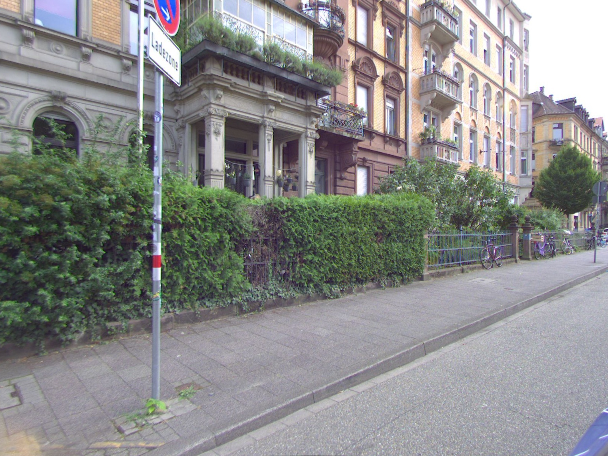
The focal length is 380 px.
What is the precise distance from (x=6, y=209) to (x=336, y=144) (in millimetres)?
13688

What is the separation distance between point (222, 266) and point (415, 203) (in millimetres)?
5419

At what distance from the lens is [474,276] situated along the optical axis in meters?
10.6

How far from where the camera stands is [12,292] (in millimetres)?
4152

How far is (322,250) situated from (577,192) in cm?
3716

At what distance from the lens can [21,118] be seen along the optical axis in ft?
29.5

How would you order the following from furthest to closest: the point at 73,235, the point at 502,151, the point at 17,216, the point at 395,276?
1. the point at 502,151
2. the point at 395,276
3. the point at 73,235
4. the point at 17,216

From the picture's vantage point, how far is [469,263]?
39.2ft

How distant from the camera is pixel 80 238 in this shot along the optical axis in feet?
14.3

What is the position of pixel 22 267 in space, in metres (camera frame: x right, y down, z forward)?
(-3.01, 0.41, 4.11)

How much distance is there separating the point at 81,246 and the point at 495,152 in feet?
99.9

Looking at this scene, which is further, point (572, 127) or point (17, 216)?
point (572, 127)

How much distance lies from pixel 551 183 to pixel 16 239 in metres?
40.4

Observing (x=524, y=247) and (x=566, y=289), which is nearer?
(x=566, y=289)

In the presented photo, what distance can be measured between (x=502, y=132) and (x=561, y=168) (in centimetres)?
898

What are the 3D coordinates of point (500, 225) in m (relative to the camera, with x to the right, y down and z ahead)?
(9.37, -0.12, 17.74)

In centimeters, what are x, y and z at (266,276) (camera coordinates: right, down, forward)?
(-63, 80, 650)

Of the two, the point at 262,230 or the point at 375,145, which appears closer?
the point at 262,230

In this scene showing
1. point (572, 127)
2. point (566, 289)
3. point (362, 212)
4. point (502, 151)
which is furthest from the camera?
point (572, 127)

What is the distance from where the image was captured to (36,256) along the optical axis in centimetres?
424

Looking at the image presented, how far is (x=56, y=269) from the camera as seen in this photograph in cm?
427

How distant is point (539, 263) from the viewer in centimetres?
1418

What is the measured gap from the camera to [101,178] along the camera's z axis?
457 cm
